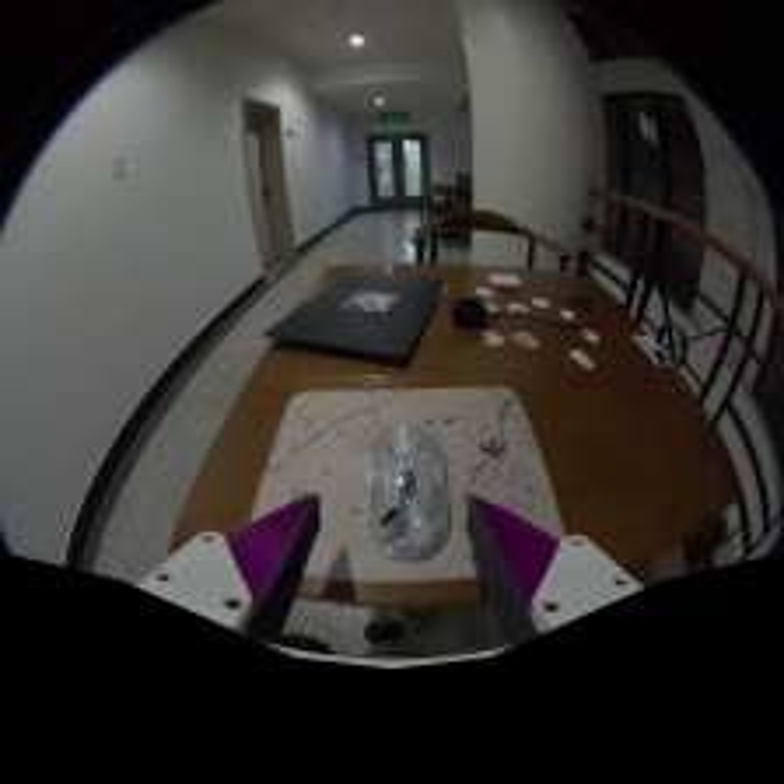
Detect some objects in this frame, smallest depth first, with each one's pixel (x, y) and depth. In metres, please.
- transparent computer mouse: [407, 477]; 0.242 m
- beige mouse pad: [491, 446]; 0.286 m
- black cube device: [467, 313]; 0.448 m
- black laptop: [376, 316]; 0.476 m
- wooden chair: [477, 218]; 1.244 m
- wooden chair: [439, 201]; 3.990 m

